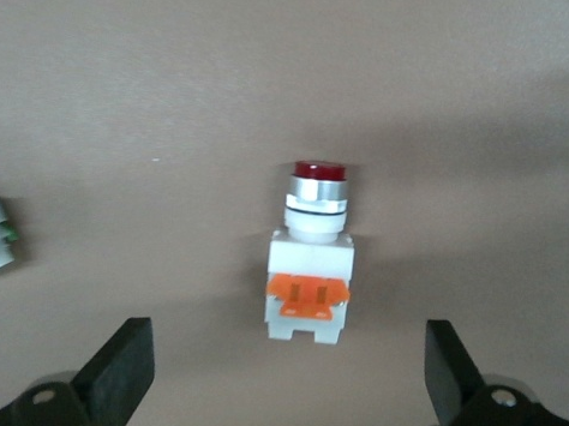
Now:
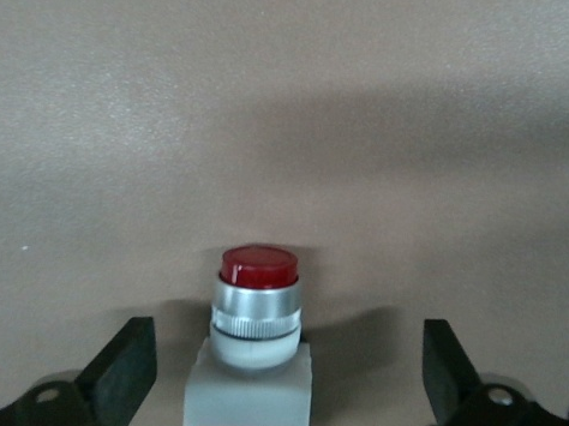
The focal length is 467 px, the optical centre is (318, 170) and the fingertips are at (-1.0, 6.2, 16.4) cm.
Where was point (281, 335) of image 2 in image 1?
[333, 213]
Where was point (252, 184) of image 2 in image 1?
[313, 124]
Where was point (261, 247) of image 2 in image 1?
[318, 162]
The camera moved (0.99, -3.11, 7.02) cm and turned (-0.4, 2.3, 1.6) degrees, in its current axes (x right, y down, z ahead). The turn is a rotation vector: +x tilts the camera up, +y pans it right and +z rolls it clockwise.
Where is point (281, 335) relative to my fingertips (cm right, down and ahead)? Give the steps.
Match in image 1: (333, 213)
Lens distortion: small
Corrected for the turn = (333, 213) rotated by (0.4, -2.3, -1.6) degrees = (315, 210)
Disparity in y = 210 - 335 = -125 px
Pixels from centre = 210 - 170 = 40 px
Depth = (focal length * move down - pixels from centre * move ahead) / disparity = (467 * (-3.11) - 40 * 7.02) / (-125) = (-1452.37 - 280.8) / (-125) = -1733.17 / (-125) = 13.9 cm
Right of the camera = (x - centre x) * depth / focal length = (281 - 318) * 13.9 / 467 = -1.1 cm
Down from the camera = (y - centre y) * depth / focal length = (335 - 170) * 13.9 / 467 = 4.9 cm
From the fingertips = (right, down, depth) - fingertips = (-1.1, 4.9, 13.9) - (-1.0, 6.2, 16.4) = (-0.1, -1.3, -2.5) cm
If I closed now, would that point be between the fingertips? maybe
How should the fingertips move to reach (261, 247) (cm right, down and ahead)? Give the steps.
Match in image 1: (318, 162)
Lens distortion: small
Corrected for the turn = (318, 162) rotated by (0.4, -2.3, -1.6) degrees = (299, 159)
Disparity in y = 159 - 247 = -88 px
Pixels from centre = 159 - 170 = -11 px
Depth = (focal length * move down - pixels from centre * move ahead) / disparity = (467 * (-3.11) - (-11) * 7.02) / (-88) = (-1452.37 - (-77.22)) / (-88) = -1375.15 / (-88) = 15.6 cm
Right of the camera = (x - centre x) * depth / focal length = (261 - 318) * 15.6 / 467 = -1.9 cm
Down from the camera = (y - centre y) * depth / focal length = (247 - 170) * 15.6 / 467 = 2.6 cm
From the fingertips = (right, down, depth) - fingertips = (-1.9, 2.6, 15.6) - (-1.0, 6.2, 16.4) = (-0.9, -3.6, -0.8) cm
If I closed now, would that point be between the fingertips? no
